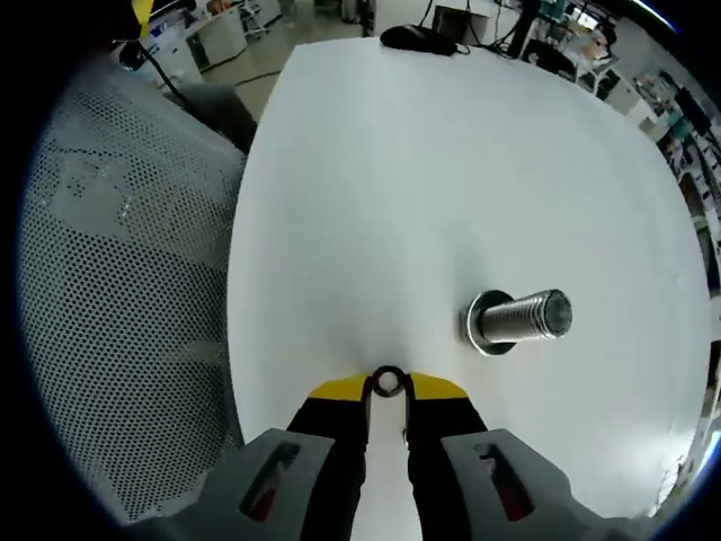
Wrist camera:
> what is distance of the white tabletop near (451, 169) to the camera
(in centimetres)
approx. 16.2 centimetres
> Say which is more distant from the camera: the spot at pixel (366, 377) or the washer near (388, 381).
the washer near (388, 381)
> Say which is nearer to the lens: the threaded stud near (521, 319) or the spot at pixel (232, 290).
the threaded stud near (521, 319)
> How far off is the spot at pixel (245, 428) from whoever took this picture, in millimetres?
approx. 112 millimetres
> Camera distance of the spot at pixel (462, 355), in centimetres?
approx. 12.7 centimetres
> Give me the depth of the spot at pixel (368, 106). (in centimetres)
approx. 18.3 centimetres
